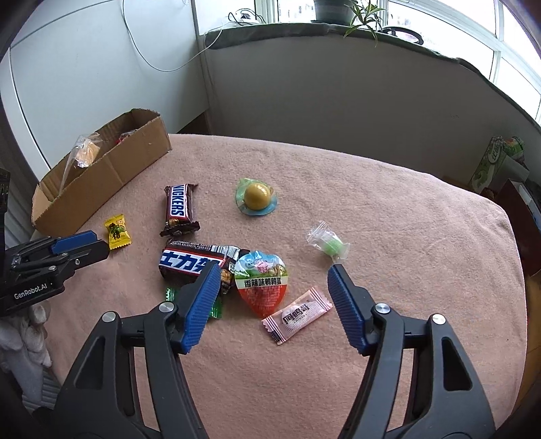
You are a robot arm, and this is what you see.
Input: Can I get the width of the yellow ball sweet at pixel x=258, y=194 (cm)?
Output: 2.6 centimetres
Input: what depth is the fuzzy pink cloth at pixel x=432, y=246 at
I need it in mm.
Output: 161 millimetres
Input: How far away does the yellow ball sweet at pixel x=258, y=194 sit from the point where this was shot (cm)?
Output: 19.5 centimetres
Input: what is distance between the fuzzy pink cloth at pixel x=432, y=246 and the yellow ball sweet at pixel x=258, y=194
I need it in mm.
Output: 185 millimetres
